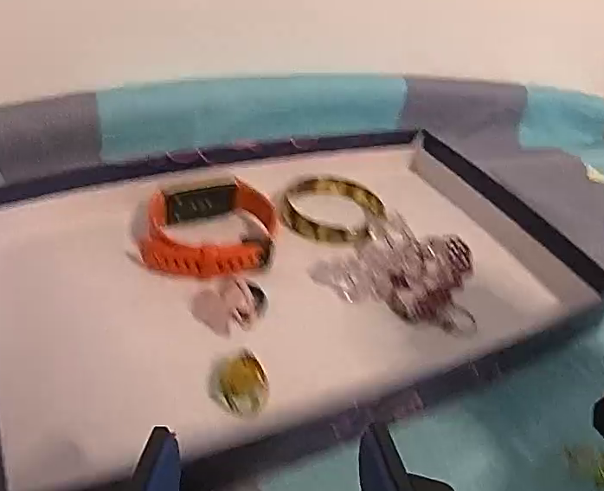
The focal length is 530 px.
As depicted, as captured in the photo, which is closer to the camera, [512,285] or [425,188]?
[512,285]

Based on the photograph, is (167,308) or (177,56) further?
(177,56)

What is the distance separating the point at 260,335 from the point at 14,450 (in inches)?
4.48

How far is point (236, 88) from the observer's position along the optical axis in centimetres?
37.6

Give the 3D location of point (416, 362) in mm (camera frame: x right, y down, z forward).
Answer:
(51, 51, 229)

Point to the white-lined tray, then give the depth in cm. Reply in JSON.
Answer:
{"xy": [72, 343], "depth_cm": 20.6}

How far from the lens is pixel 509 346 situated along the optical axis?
20.5cm

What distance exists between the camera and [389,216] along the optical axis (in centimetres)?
32.3

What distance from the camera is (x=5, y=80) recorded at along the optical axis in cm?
30.1

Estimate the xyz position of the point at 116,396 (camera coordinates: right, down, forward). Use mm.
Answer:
(-71, 57, 189)

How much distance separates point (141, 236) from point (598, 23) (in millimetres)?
592

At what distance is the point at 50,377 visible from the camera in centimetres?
19.0

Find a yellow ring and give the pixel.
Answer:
(238, 385)

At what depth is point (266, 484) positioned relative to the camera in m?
0.170

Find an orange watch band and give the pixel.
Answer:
(206, 240)

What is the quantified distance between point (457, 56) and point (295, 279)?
12.86 inches

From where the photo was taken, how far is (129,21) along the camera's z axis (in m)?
0.325

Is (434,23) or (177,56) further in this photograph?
(434,23)

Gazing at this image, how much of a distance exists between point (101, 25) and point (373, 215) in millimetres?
217

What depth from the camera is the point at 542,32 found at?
19.99 inches

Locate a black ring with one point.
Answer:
(231, 300)

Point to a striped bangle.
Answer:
(332, 209)
